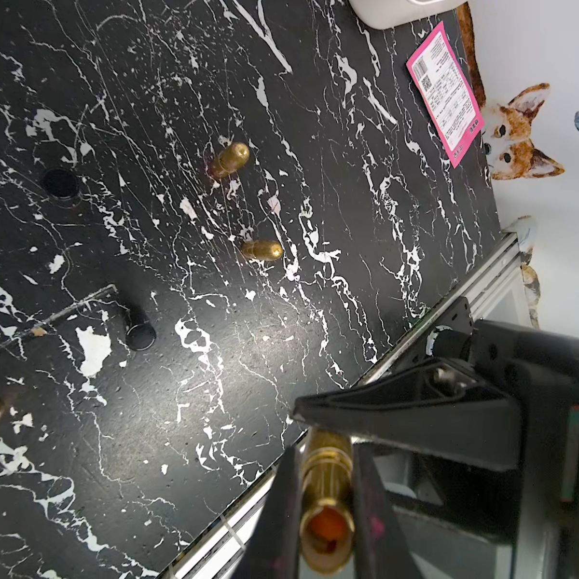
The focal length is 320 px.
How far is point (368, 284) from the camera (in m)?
0.454
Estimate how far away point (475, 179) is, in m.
0.570
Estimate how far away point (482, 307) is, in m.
0.608
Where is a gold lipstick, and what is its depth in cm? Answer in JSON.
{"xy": [327, 480], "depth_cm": 8.0}
